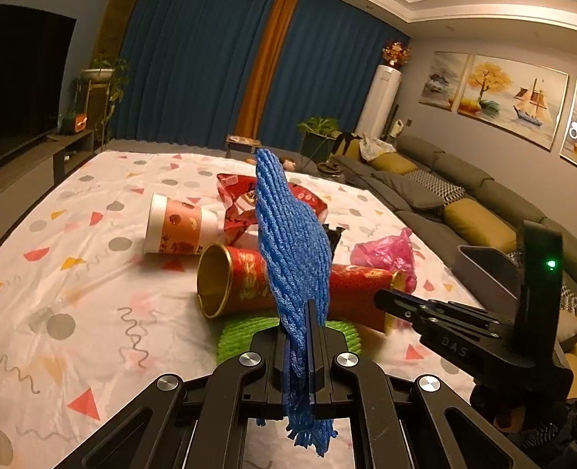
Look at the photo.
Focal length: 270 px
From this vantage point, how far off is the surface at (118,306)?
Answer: 8.2 inches
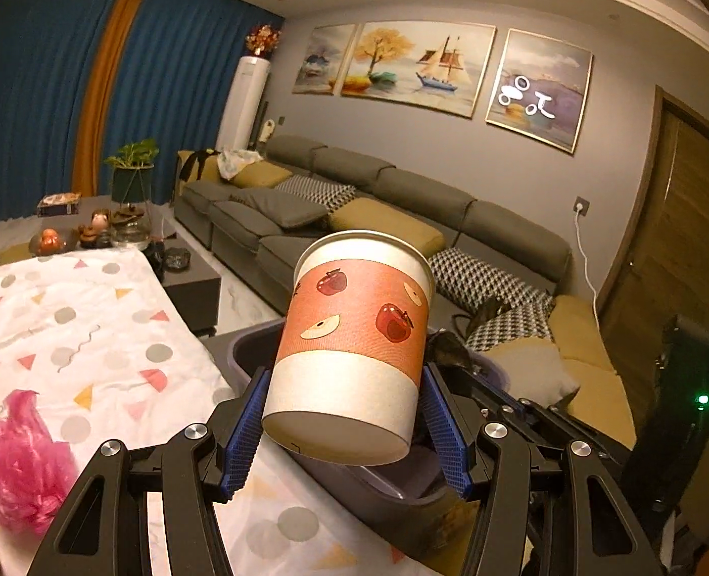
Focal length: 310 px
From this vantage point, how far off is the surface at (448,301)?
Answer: 54.4 inches
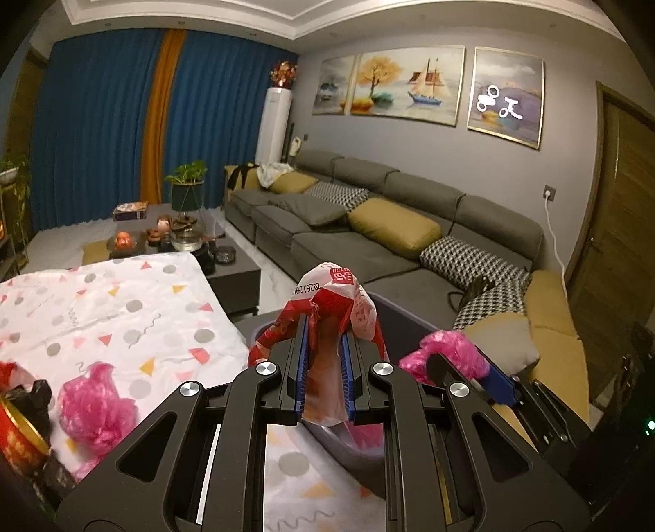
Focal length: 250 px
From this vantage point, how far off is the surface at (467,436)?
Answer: 1.8 inches
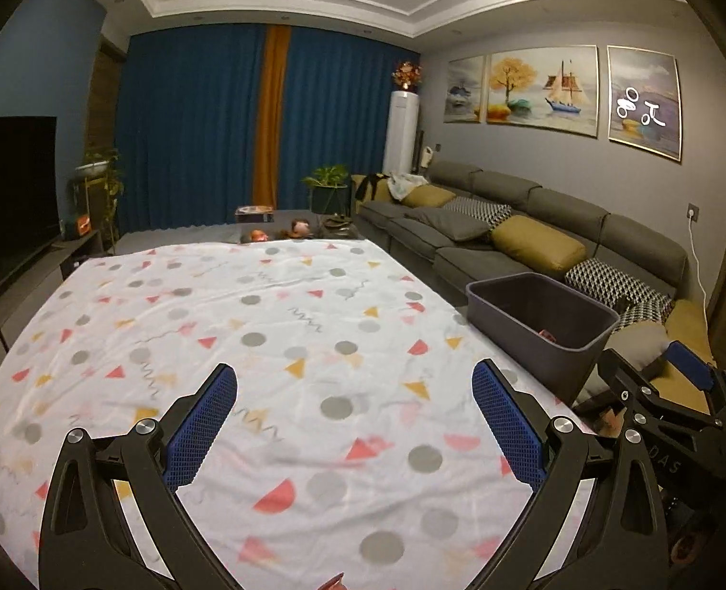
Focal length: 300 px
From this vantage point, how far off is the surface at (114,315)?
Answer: 13.1 inches
